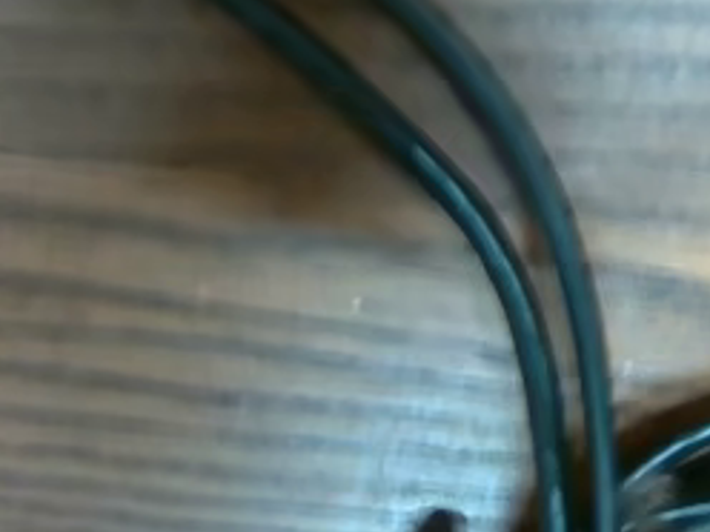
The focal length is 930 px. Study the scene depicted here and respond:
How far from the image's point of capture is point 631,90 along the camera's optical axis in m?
0.110

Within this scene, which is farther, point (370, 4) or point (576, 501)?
point (576, 501)

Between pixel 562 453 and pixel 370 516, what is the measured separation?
0.028 m

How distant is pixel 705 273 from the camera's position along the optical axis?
11.8 centimetres

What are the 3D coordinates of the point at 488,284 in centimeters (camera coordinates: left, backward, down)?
(-1.7, -12.1, 0.2)

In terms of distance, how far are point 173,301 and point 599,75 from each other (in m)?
0.060

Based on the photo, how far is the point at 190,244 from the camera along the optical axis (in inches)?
4.78

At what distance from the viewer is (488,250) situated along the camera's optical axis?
117mm

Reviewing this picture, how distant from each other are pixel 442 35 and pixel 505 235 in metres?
0.026

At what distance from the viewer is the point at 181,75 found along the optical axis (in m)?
0.114

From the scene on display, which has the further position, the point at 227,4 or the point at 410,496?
the point at 410,496

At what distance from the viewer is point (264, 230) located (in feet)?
0.394

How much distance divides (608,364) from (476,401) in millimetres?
19

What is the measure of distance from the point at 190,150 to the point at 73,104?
0.014 metres

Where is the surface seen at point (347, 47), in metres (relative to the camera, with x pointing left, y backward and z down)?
(0.001, -0.111, -0.026)

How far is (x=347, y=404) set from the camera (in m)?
0.128

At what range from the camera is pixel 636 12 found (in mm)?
107

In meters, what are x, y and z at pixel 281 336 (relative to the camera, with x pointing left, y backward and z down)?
(0.009, -0.125, 0.009)

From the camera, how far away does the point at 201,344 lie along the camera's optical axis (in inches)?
4.97

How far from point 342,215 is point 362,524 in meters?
0.046
